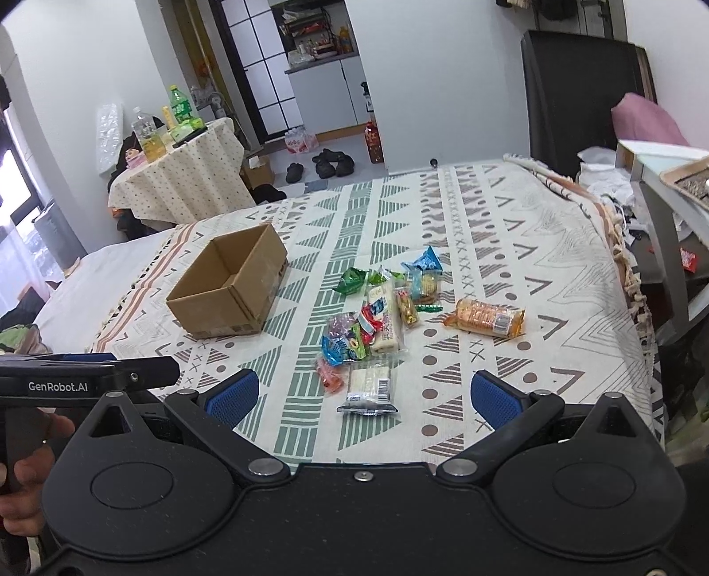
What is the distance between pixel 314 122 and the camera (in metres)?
2.726

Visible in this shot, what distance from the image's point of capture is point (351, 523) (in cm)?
4.3

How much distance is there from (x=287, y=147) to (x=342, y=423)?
111.46 inches

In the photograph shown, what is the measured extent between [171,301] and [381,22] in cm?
153.9

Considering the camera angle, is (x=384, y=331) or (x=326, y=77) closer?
(x=384, y=331)

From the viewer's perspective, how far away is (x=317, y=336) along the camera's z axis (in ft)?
1.586

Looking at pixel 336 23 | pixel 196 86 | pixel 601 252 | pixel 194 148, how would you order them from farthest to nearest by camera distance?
pixel 196 86, pixel 336 23, pixel 194 148, pixel 601 252

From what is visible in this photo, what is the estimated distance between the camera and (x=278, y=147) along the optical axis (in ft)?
10.038

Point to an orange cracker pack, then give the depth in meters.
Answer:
(485, 317), 0.400 meters

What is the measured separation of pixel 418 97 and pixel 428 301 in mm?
1421

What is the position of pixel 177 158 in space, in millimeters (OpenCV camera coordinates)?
(-659, -464, 963)

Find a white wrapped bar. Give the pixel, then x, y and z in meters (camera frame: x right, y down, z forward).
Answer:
(370,390), at (0.007, 0.117, 0.371)

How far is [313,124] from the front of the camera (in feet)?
8.972

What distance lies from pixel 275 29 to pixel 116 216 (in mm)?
2421

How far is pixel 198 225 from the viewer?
951 millimetres

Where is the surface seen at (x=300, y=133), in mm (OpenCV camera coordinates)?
(-553, -1365, 2610)

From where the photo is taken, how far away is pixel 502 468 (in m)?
0.053

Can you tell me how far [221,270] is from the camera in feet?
2.124

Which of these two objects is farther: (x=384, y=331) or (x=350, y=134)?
(x=350, y=134)
